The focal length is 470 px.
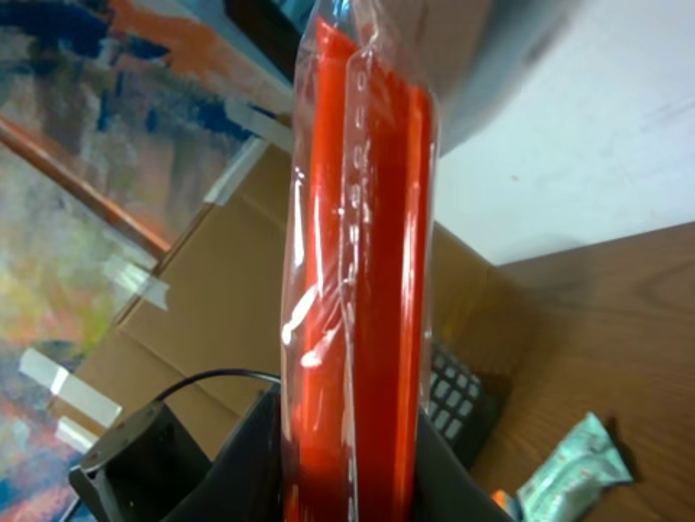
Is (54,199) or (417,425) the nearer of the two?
(417,425)

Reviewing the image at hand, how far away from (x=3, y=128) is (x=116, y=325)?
1.816ft

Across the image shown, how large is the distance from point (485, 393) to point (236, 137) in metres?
0.844

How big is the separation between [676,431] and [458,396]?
0.294 meters

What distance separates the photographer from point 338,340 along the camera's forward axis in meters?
0.069

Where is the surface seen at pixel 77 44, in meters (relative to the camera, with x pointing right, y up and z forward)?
(-0.667, 0.535, 1.126)

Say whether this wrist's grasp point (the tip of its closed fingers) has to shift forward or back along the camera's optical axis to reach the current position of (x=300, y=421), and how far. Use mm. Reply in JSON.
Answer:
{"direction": "back", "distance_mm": 24}

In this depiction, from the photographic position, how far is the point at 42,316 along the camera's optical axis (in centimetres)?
104.5

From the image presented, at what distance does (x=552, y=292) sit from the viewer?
31.84 inches

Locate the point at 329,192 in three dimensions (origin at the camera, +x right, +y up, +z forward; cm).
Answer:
(-0.3, 1.0, 6.9)

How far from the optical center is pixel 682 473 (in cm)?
40.3

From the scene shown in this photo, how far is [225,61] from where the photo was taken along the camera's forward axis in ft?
3.880

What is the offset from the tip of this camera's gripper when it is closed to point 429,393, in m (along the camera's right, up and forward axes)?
(0.120, -0.156, 0.585)

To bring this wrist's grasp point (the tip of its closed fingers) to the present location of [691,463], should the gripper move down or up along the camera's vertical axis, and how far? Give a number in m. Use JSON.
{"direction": "down", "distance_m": 0.136}

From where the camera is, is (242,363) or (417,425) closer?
(417,425)

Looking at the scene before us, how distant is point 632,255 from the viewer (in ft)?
2.193

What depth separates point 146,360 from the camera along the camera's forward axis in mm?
1039

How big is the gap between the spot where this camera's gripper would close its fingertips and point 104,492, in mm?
210

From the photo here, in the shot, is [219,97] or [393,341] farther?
[219,97]

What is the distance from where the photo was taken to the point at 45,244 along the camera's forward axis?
42.23 inches

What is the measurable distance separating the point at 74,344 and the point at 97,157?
448mm

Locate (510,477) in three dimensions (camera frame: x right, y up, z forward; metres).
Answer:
(0.203, -0.271, 0.591)

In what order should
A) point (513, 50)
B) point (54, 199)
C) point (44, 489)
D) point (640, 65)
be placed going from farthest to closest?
point (54, 199), point (44, 489), point (513, 50), point (640, 65)

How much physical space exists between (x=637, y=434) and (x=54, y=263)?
115.4 cm

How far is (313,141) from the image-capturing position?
0.071 metres

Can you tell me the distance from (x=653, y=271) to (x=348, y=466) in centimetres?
66.3

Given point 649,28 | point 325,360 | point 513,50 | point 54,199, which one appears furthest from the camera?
point 54,199
